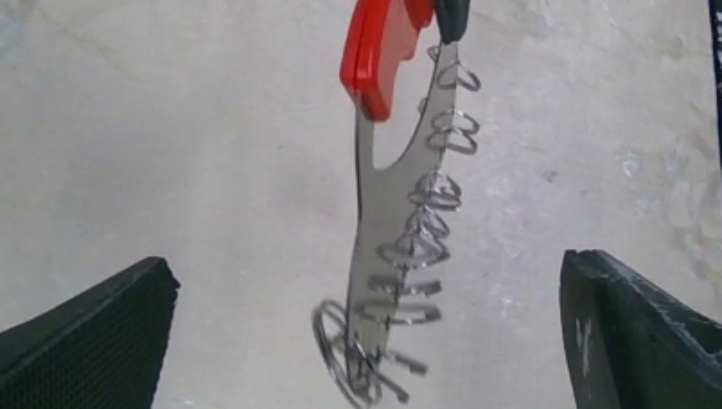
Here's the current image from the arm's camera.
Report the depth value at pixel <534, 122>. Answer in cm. The camera is 38.5 centimeters from pixel <534, 122>.
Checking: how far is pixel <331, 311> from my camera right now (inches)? Approximately 13.8 inches.
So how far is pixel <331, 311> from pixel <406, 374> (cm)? approx 4.3 centimeters
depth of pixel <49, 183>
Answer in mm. It's 341 millimeters away.
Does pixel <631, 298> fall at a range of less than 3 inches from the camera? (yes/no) no
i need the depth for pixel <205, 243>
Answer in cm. I'd say 34.7 centimeters.
